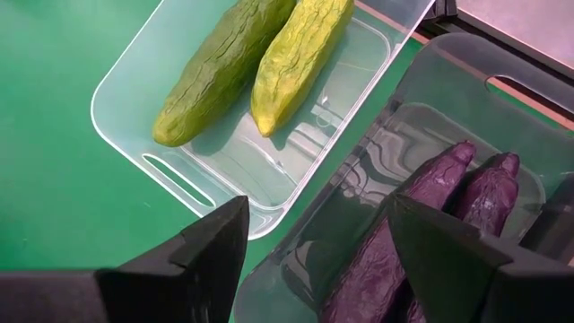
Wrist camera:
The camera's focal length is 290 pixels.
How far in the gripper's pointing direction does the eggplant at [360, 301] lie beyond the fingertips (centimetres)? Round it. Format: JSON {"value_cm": 3}
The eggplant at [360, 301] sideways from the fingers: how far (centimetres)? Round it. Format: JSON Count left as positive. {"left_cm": -3}
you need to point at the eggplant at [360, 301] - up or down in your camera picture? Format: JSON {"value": "down"}
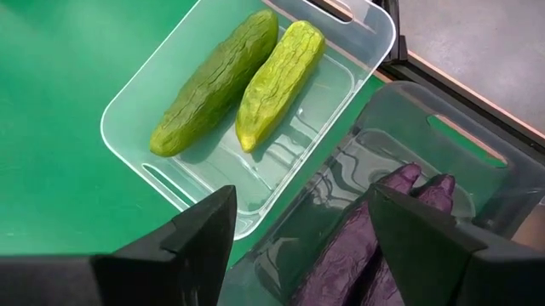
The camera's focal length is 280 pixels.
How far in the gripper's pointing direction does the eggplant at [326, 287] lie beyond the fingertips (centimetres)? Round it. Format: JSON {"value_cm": 5}
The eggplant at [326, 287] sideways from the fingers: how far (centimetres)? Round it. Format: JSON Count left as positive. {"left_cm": -3}
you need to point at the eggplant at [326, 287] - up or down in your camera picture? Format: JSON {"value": "down"}
